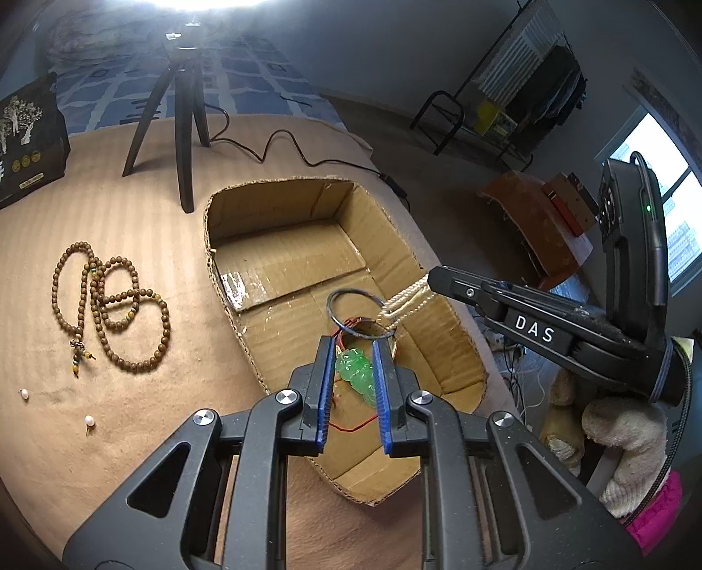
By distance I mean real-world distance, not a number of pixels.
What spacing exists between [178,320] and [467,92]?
2038 millimetres

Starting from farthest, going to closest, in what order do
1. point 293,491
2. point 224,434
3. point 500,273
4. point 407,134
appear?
point 407,134 > point 500,273 > point 293,491 > point 224,434

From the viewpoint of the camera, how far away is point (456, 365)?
24.3cm

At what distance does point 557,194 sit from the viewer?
1.292 metres

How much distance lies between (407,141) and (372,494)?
5.573 feet

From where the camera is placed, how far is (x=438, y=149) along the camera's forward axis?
153.9cm

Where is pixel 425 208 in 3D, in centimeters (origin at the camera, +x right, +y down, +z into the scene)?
(32.2, -29.6, 112.8)

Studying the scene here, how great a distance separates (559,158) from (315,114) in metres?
2.797

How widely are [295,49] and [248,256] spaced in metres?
1.504

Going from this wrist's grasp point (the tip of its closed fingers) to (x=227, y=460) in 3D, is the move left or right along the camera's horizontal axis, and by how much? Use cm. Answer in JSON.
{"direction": "left", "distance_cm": 3.7}

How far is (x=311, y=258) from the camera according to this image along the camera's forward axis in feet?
0.904

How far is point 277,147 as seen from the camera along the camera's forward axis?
0.371m

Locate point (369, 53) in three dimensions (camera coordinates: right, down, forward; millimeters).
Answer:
(108, -1372, 1238)

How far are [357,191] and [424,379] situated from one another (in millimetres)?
213

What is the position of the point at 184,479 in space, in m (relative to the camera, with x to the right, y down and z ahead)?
(-0.039, 0.047, 0.040)

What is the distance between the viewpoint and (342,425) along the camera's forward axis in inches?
7.83

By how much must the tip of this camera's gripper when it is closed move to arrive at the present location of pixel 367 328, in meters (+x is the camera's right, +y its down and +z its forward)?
(0.014, 0.012, 0.111)

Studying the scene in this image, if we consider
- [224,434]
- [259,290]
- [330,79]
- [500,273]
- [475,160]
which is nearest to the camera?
[224,434]

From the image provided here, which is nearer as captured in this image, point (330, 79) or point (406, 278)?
point (406, 278)

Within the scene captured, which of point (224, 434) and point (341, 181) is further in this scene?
point (341, 181)

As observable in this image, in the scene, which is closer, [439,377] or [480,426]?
[480,426]

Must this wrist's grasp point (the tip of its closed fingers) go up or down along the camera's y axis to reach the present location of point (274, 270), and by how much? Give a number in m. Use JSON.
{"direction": "up", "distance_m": 0.041}

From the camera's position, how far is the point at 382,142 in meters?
1.331

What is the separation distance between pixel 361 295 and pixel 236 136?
30.8 cm

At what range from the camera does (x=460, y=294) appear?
161mm

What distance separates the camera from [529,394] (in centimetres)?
78.2

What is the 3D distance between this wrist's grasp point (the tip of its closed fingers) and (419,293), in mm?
103
